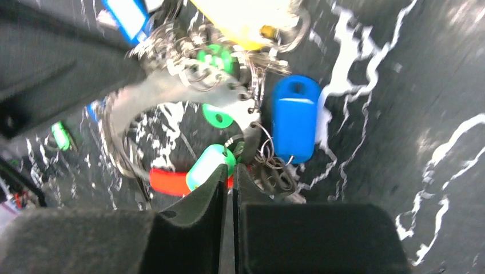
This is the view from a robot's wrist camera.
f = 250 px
Operator: Between the long blue tag at [297, 89] and the mint-green tag at [218, 118], which has the larger pixel column number, counting from the image's left edge: the mint-green tag at [218, 118] or the long blue tag at [297, 89]?
Robot: The long blue tag.
Operator: With a horizontal ruler's zero at the left edge of the photo, which has the larger reading, the long blue tag at [297, 89] or the mint-green tag at [218, 118]?
Robot: The long blue tag.
